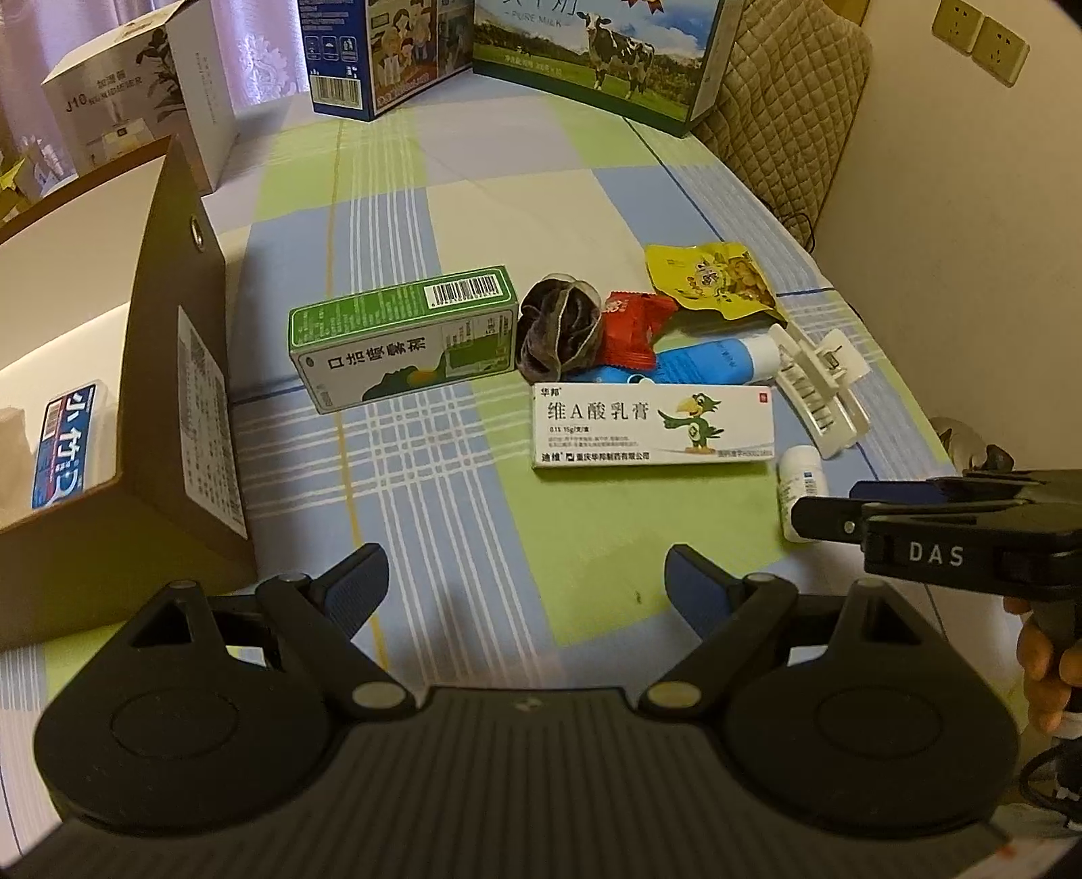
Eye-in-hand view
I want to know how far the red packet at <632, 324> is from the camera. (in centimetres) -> Around 26.5 centimetres.
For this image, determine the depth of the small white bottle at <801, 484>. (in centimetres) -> Around 22.4 centimetres.
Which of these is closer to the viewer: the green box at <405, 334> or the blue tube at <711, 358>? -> The green box.
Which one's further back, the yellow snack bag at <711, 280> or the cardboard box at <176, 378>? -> The yellow snack bag.
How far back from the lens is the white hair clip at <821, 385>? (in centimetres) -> Around 24.9 centimetres.
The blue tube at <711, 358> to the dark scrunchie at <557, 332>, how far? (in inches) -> Around 3.7 inches.
